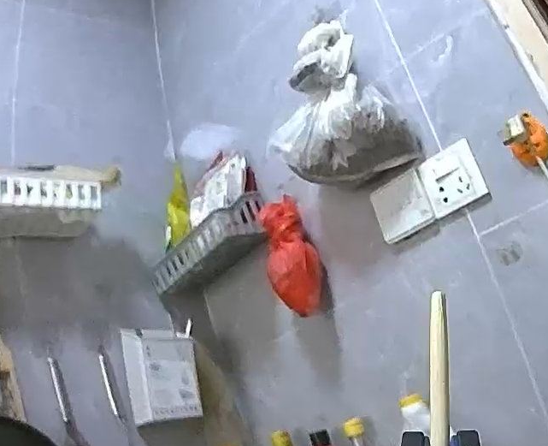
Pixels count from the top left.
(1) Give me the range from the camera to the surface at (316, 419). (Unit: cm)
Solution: 84.3 centimetres.
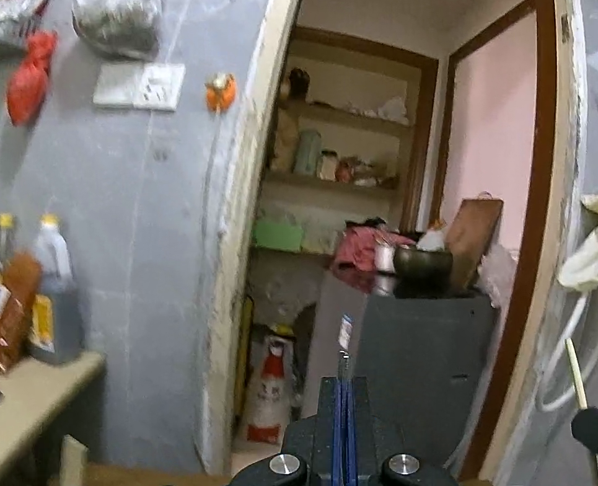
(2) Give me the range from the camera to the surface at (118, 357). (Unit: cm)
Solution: 65.7 centimetres.
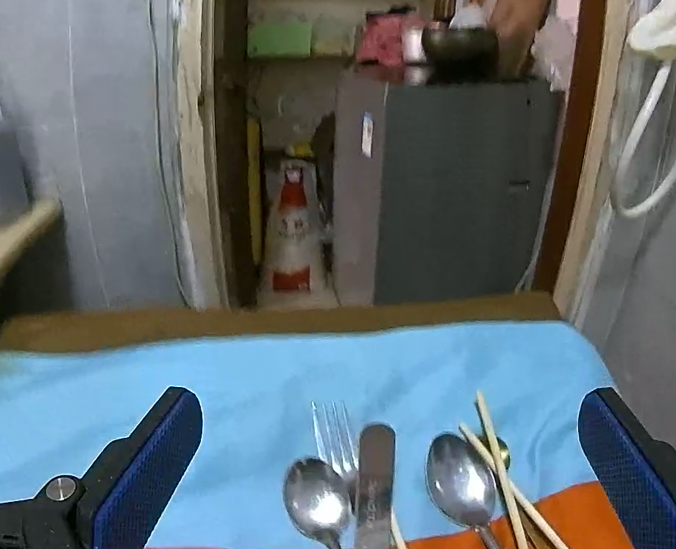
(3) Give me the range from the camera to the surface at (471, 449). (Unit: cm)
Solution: 23.9 centimetres.
